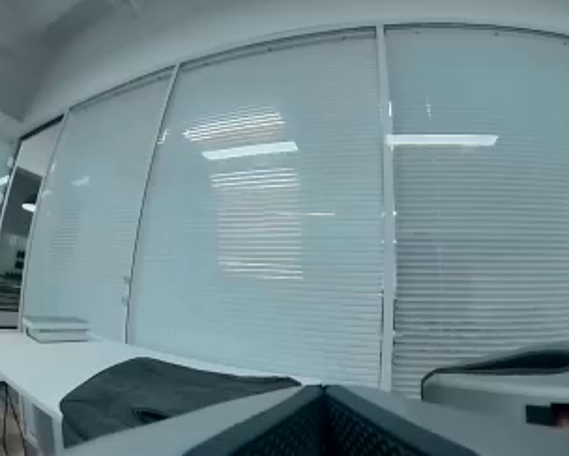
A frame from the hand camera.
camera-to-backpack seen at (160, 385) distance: 53.6 cm
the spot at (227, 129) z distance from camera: 127.8 cm
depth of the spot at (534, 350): 13.3 cm
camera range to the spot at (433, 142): 95.8 cm
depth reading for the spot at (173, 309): 112.7 cm
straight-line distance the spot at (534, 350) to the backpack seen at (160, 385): 64.6 cm
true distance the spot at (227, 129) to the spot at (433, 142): 88.5 cm
